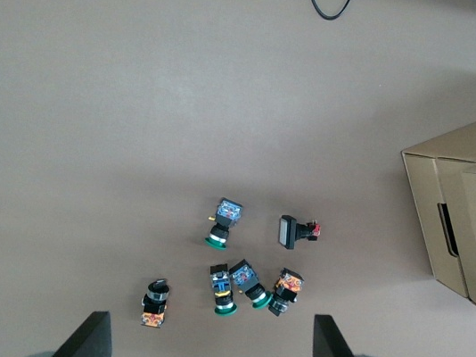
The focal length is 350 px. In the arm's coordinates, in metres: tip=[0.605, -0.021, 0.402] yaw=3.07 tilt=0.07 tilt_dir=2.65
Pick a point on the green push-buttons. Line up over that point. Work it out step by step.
Green push-buttons: pixel (236, 284)
Going straight down, the gripper lands at: (213, 197)
Offset right in the picture ≈ 0.034 m
Offset up in the picture ≈ -0.142 m
Picture right, in the arm's axes = (cos(yaw), sin(yaw)) = (cos(3.07), sin(3.07)) = (-0.997, 0.072)
Picture up, in the arm's axes = (-sin(yaw), cos(yaw)) = (-0.072, -0.997)
Move = offset right × picture right + offset up × picture up = 0.034 × (-0.997, 0.072) + (-0.142) × (-0.072, -0.997) = (-0.024, 0.144) m
Target = tip + move = (0.605, -0.021) + (-0.024, 0.144) = (0.581, 0.123) m
Distance to move = √((-0.024)² + 0.144²) = 0.146 m
Already lined up (within 0.02 m)? 0.146 ≥ 0.02, so no
